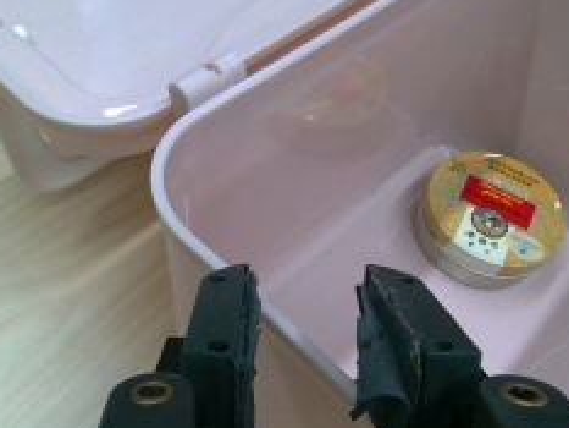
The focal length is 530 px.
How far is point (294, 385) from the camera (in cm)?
10.3
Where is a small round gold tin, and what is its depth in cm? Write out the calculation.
Position in the image: (489, 211)
Opposite edges: (437, 168), (535, 267)
Size in pixels = √((535 − 437)² + (267 − 168)²) = 139 px
Physical size ≈ 6.7 cm
Distance = focal length × physical size / size in pixels = 530 × 6.7 / 139 = 25.5 cm
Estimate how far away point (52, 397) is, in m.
0.219
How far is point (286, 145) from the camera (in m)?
0.177
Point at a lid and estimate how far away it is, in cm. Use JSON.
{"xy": [86, 52], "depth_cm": 18.3}
